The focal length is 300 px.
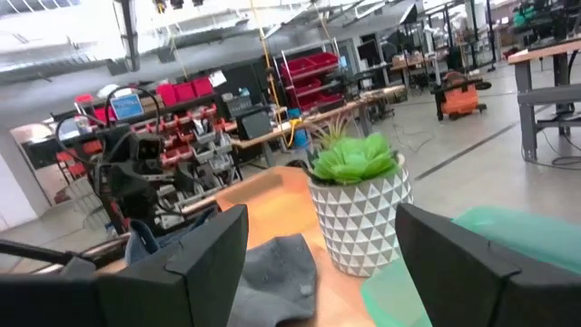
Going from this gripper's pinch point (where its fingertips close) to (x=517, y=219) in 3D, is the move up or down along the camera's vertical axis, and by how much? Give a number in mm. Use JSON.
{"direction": "down", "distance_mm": 35}

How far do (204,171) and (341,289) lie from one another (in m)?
2.23

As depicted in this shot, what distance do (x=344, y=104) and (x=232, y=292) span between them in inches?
115.10

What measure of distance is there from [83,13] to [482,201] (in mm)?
4923

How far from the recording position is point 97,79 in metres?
4.87

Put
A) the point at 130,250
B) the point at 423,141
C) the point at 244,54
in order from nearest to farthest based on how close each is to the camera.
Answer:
the point at 130,250 → the point at 423,141 → the point at 244,54

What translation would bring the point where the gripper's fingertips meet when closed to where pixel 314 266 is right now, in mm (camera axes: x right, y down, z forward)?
(21, 119, 289)

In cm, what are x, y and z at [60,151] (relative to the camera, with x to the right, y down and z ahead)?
(-198.6, -12.5, 247.7)

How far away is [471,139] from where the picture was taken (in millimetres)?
3183

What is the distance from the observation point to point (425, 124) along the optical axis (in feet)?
13.92

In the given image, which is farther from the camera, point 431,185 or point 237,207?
point 431,185

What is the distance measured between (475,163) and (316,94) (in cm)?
365.2

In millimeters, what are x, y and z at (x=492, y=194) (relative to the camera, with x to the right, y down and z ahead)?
(1424, 205, 2051)

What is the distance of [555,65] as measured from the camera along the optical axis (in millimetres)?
2377

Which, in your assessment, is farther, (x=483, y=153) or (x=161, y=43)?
(x=161, y=43)

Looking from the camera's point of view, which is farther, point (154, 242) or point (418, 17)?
point (418, 17)

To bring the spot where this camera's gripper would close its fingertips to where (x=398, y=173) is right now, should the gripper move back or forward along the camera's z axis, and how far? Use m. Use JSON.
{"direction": "forward", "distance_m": 0.229}

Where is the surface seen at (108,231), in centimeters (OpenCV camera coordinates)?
(-172.4, 61.4, 272.2)

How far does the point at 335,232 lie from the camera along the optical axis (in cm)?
36.9

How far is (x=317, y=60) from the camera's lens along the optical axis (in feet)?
18.92

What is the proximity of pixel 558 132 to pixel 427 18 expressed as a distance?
3.89 metres

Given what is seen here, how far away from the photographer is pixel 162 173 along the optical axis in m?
0.58

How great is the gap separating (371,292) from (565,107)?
3.08m

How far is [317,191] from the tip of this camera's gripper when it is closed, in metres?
0.26

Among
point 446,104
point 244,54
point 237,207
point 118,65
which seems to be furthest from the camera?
point 244,54

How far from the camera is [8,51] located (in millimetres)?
3967

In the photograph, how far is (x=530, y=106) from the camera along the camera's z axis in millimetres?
2227
